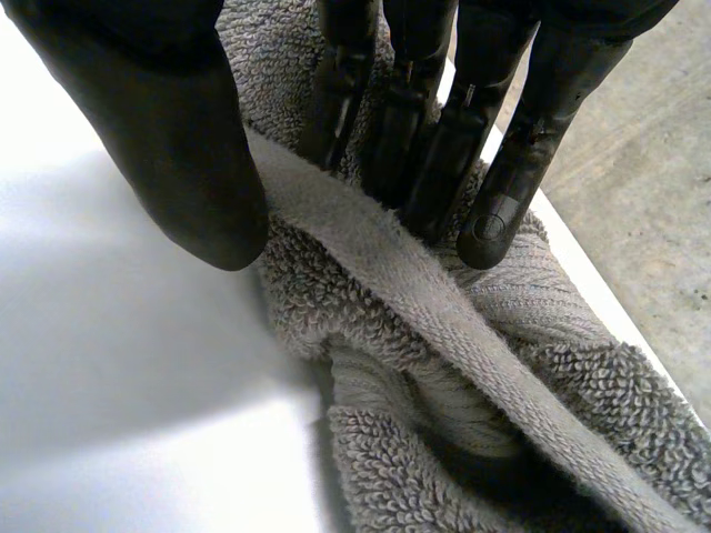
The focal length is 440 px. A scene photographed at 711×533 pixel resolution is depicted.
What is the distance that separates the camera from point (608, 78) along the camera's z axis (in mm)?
562

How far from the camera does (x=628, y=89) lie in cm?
54.8

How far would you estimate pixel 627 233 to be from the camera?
0.546 m

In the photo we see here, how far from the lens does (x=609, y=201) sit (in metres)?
0.560

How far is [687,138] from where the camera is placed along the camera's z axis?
0.509 metres

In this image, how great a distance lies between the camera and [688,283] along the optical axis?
506 mm

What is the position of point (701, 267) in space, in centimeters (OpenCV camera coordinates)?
(40.2, 0.5, 49.8)

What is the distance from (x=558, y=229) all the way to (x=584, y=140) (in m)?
0.128

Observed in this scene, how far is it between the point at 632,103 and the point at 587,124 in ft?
0.179

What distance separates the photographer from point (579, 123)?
584mm

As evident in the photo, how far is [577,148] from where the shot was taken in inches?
23.05

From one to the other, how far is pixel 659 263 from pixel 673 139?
0.490 feet

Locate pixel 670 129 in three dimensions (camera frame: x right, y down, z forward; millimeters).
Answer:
(382, -160, 519)

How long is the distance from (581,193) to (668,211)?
3.94 inches

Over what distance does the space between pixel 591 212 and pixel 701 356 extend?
208mm

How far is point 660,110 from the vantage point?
525 mm

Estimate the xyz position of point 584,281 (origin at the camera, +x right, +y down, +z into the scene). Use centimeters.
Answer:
(27.9, 2.2, 52.1)
